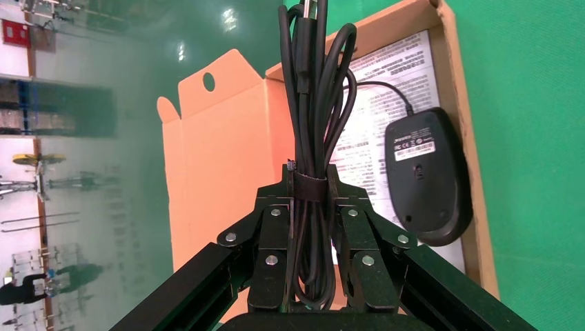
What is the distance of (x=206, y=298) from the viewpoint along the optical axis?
0.09 m

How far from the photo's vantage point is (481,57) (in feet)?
0.71

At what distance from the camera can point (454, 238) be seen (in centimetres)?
21.8

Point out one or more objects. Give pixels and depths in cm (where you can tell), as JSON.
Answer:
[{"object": "strapped black data cable", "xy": [314, 89]}, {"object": "white sheet", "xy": [386, 76], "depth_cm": 26.3}]

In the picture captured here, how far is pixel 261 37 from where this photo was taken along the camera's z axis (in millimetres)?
370

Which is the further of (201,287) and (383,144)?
(383,144)

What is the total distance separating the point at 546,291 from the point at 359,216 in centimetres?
17.6

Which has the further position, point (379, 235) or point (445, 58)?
point (445, 58)

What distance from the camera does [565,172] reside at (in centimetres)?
18.9

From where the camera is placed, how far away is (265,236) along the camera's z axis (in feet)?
0.35

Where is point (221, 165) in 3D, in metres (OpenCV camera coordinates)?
(-0.092, -0.004, 0.381)

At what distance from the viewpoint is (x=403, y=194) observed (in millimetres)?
239

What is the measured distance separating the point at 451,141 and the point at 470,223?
61mm

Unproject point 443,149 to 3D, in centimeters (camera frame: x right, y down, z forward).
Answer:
(10.9, -1.4, 21.8)

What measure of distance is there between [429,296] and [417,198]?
14.7cm

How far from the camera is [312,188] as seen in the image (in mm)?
147

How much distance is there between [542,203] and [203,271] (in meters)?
0.22

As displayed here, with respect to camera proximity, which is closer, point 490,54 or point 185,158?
point 490,54
